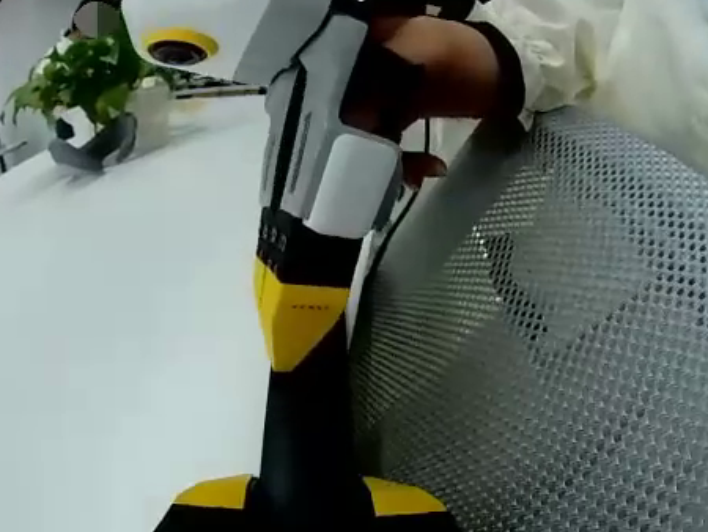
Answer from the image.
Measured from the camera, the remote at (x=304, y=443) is 10.7 centimeters away.
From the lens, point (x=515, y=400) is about 9.7 centimeters away.
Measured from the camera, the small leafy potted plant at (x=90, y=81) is 39.1 centimeters away.
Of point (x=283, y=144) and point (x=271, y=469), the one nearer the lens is point (x=271, y=469).
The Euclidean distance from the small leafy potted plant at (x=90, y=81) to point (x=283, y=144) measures 59.7 centimeters.
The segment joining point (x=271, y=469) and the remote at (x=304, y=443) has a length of 1.6 centimeters.
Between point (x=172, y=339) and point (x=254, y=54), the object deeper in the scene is point (x=172, y=339).
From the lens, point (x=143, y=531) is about 8.0 centimeters away.
